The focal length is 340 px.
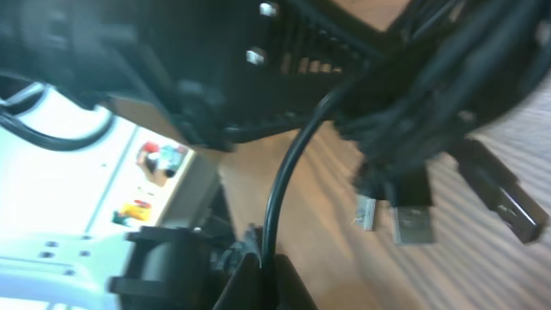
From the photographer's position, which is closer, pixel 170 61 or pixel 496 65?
pixel 496 65

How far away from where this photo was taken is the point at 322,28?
12.9cm

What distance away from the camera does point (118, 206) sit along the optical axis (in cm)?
222.3

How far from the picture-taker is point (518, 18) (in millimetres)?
79

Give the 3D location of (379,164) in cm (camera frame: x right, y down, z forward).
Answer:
(3.7, 0.3, 12.1)

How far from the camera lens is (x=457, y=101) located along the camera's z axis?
9.4 cm

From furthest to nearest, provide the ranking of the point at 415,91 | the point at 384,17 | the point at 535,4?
the point at 384,17 > the point at 415,91 > the point at 535,4

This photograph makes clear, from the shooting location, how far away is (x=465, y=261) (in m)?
0.223

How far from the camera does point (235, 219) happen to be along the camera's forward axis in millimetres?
606

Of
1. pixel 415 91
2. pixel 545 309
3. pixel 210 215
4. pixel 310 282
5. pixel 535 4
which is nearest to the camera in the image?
pixel 535 4

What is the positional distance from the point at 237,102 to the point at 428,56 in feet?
0.224

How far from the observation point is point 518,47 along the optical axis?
0.272ft

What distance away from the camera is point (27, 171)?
216.7 cm

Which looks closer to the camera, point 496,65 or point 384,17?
point 496,65

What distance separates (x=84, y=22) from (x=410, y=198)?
0.419 feet

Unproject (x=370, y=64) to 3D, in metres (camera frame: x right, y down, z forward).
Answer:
(0.035, -0.034, 0.125)

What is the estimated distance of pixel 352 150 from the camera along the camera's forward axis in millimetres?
384

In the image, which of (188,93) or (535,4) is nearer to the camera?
(535,4)

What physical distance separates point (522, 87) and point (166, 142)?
2028 mm

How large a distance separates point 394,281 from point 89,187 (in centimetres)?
245.5

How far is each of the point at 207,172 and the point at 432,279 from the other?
6.457 feet

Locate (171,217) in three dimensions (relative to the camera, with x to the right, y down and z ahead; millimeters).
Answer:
(-661, 394, 2147)
